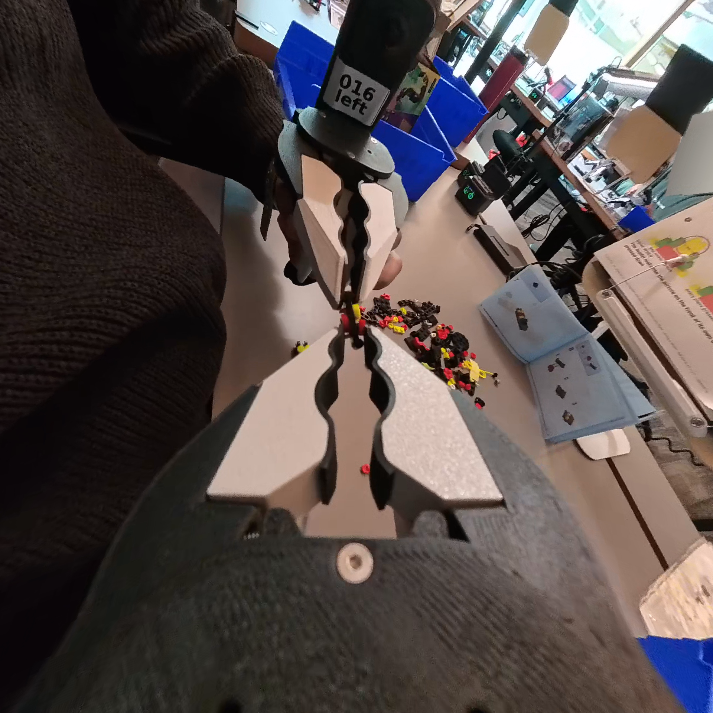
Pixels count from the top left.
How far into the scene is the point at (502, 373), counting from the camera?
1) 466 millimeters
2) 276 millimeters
1
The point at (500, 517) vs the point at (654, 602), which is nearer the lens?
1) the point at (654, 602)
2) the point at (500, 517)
2
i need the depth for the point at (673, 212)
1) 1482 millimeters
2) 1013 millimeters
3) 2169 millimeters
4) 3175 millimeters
1
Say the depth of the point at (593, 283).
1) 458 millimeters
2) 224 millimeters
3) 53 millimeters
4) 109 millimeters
1
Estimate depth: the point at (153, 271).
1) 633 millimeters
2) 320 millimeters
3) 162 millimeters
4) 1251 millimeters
3
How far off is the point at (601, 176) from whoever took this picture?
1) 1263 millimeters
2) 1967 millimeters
2
